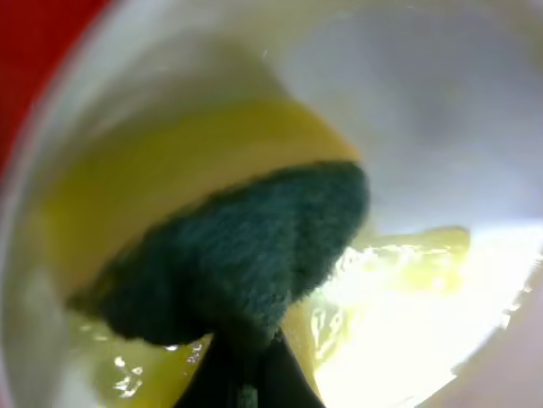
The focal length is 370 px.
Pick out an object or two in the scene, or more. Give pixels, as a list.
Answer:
- dark green sponge [241, 255]

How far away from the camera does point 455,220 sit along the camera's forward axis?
0.120 meters

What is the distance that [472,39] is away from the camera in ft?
0.321

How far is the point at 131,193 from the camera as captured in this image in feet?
0.273

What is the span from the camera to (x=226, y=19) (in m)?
0.077

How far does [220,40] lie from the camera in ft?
0.255

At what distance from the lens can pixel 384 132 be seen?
0.101 metres

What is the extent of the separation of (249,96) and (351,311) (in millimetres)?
71

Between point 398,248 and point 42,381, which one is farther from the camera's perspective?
point 398,248

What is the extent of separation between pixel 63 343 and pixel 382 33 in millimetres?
109

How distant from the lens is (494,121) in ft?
0.362

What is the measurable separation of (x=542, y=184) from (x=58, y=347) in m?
0.153

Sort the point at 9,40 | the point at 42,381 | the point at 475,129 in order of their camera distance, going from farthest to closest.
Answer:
the point at 475,129, the point at 42,381, the point at 9,40

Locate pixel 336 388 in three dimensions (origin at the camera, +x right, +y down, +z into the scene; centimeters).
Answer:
(2.1, 6.1, 12.2)

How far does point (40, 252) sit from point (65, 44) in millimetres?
45

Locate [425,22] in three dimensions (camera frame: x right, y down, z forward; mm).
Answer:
(38, -44, 91)

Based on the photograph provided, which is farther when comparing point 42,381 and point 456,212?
point 456,212

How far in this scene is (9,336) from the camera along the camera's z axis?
0.271 feet
